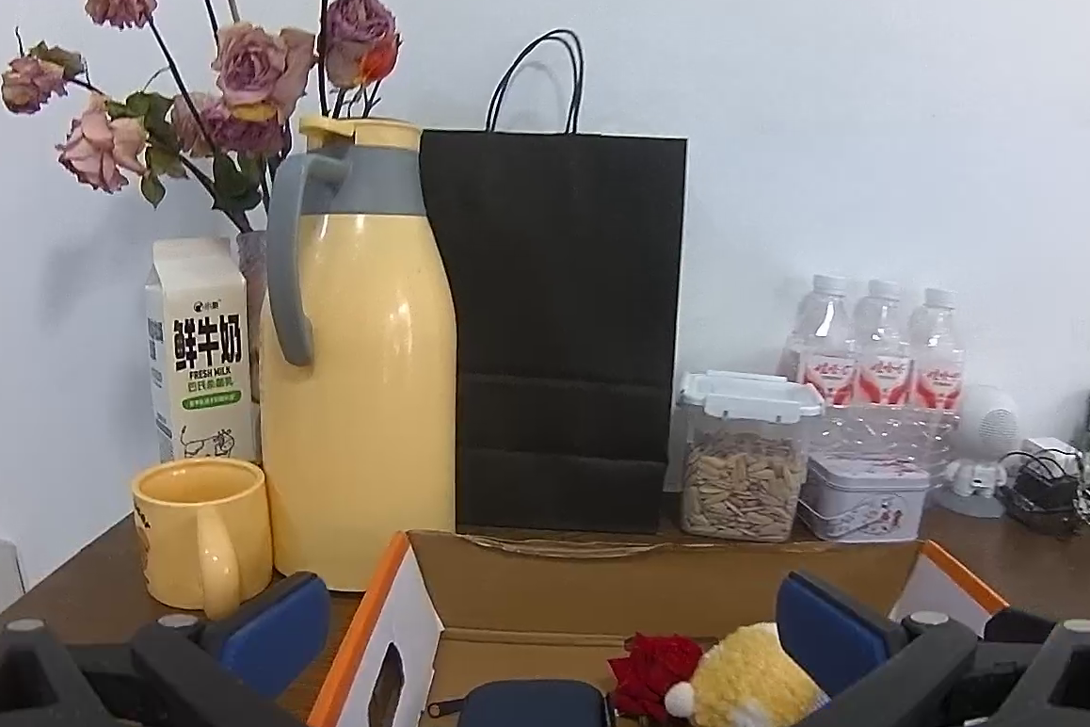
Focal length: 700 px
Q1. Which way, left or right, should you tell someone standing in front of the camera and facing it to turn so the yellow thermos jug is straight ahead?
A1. Right

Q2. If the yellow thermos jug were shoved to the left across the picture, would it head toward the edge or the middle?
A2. The edge

